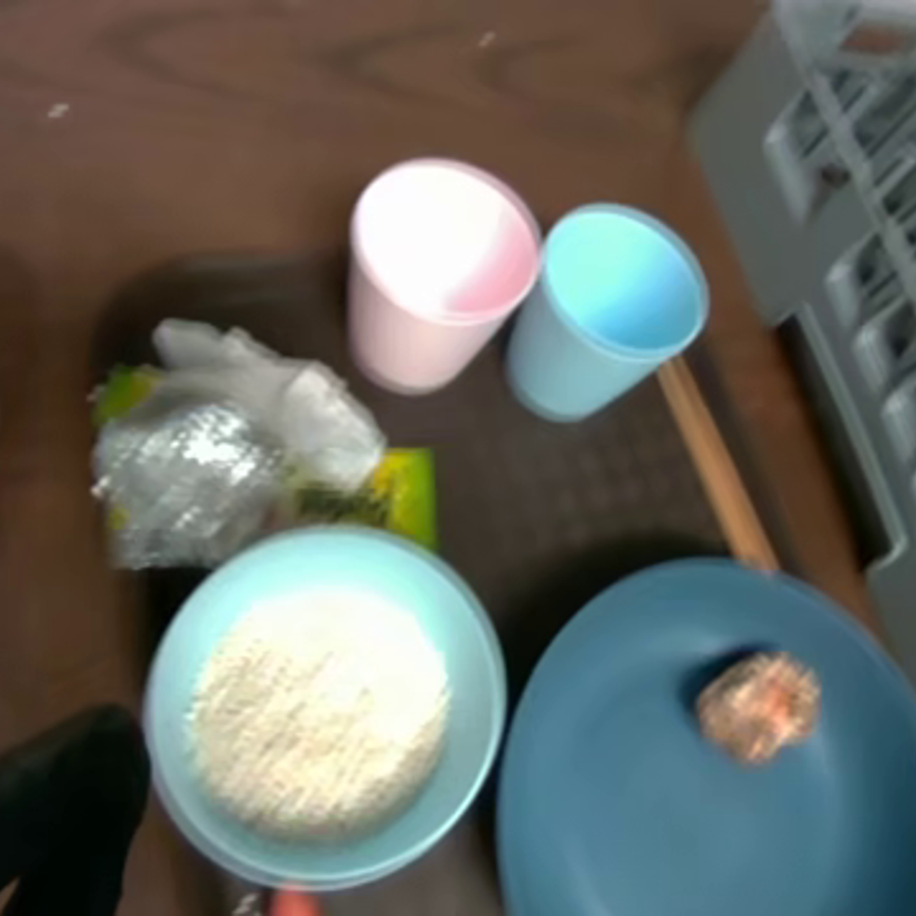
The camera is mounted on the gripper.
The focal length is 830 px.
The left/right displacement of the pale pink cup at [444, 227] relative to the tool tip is 4 centimeters to the left.
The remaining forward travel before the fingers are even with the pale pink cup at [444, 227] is 30 centimeters.
